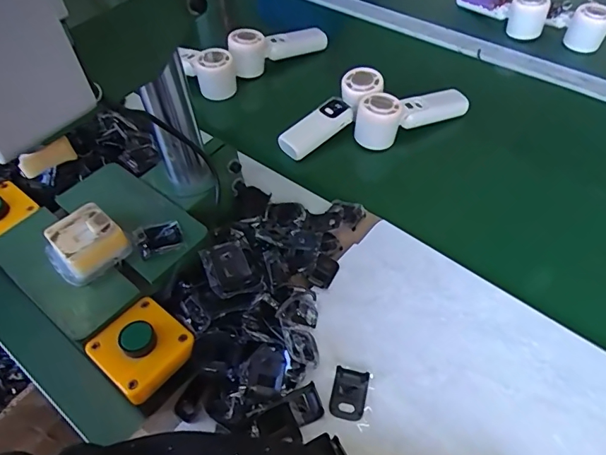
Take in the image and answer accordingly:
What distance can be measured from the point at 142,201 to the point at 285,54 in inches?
15.07

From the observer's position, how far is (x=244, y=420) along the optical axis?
359 mm

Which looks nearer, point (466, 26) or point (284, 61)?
point (284, 61)

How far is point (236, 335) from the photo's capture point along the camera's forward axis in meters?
0.386

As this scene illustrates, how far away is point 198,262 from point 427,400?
0.240 m

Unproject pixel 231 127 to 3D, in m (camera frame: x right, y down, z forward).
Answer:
(-0.118, -0.165, 0.738)

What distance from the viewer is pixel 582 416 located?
0.367 m

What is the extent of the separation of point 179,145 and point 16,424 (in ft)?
1.070

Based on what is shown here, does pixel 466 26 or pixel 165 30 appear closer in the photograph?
pixel 165 30

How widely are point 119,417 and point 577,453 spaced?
380 millimetres

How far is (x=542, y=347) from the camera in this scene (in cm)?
40.1

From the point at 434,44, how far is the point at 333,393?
0.618m

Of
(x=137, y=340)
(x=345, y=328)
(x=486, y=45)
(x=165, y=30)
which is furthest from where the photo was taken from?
(x=486, y=45)

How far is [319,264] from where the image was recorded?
18.19 inches

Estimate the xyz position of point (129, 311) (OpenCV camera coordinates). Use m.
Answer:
(-0.154, 0.075, 0.399)

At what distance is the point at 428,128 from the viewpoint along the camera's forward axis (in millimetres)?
631

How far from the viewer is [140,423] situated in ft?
1.285

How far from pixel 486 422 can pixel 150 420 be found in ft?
0.934

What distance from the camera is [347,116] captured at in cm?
59.7

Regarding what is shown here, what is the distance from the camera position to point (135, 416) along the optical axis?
39.2 centimetres

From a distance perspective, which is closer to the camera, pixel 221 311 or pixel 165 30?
pixel 221 311

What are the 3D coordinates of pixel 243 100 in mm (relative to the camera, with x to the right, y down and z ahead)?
(-95, -202, 713)

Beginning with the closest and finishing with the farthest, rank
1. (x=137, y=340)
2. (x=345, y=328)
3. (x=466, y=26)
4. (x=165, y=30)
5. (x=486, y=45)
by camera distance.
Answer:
(x=137, y=340) < (x=345, y=328) < (x=165, y=30) < (x=486, y=45) < (x=466, y=26)
